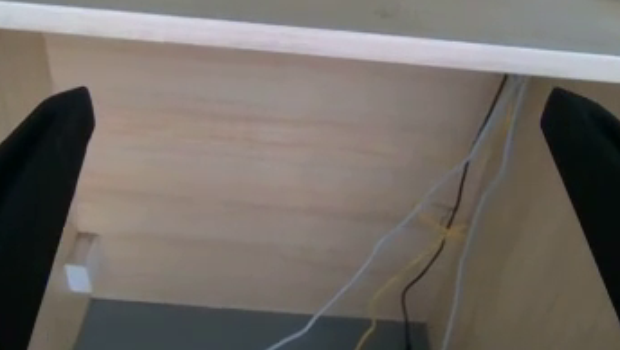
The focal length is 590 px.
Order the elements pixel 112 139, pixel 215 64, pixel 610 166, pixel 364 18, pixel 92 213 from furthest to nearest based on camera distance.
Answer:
pixel 92 213, pixel 112 139, pixel 215 64, pixel 364 18, pixel 610 166

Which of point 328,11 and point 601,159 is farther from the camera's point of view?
point 328,11

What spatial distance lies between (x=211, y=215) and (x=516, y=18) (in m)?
0.85

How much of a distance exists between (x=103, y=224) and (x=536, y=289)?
0.80m

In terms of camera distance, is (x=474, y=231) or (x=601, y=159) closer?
(x=601, y=159)

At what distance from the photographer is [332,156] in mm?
1044

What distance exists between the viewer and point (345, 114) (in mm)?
987

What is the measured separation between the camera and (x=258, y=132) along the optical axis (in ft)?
3.33

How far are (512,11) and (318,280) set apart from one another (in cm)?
93.6

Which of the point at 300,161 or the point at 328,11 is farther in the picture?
the point at 300,161

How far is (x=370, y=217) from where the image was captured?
1.14m

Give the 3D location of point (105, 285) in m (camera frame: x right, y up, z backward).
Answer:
(-0.454, -0.246, -1.318)

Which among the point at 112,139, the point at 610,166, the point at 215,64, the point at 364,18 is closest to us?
the point at 610,166

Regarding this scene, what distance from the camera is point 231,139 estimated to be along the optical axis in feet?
3.37

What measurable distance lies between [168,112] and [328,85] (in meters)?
0.28

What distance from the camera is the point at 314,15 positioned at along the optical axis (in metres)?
0.37

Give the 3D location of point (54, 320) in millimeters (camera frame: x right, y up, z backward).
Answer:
(-479, -273, -1115)

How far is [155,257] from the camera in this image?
1246mm

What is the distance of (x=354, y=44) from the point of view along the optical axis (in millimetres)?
358

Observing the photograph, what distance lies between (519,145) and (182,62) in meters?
0.54

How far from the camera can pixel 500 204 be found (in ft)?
3.23

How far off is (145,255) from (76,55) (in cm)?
48.5

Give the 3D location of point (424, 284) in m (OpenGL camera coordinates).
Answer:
(0.231, -0.219, -1.230)
